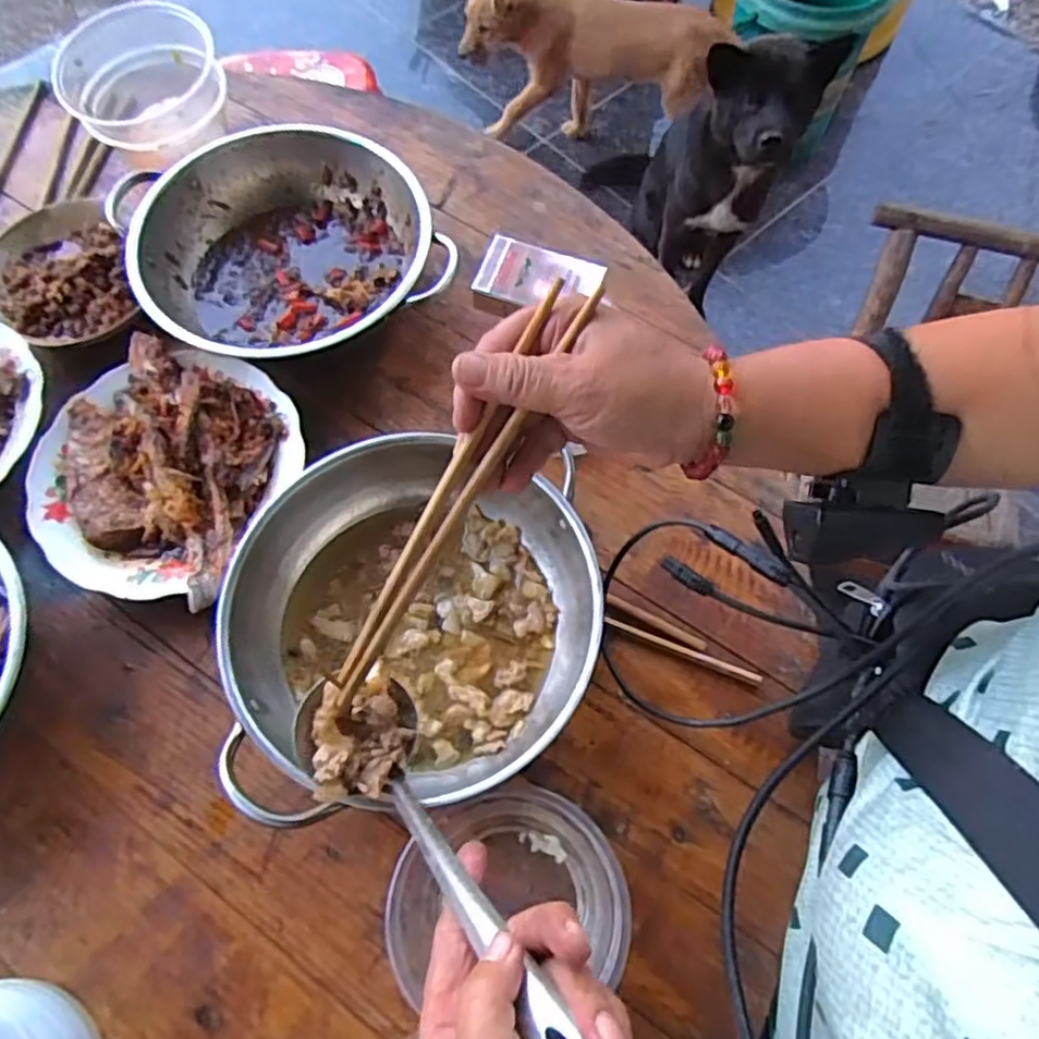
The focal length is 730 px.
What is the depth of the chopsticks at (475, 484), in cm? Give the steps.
Endpoints: (600, 284), (339, 710)
True size ≈ 23.4 cm
Apparent size = √((600 - 339)² + (710 - 284)²) = 500 px
Distance = focal length × true size / apparent size = 730 × 23.4 / 500 = 34.2 cm
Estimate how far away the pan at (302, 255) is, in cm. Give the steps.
Endpoints: (124, 248), (458, 248)
True size ≈ 29.0 cm
Apparent size = 458 - 124 = 334 px
Distance = focal length × true size / apparent size = 730 × 29.0 / 334 = 63.4 cm
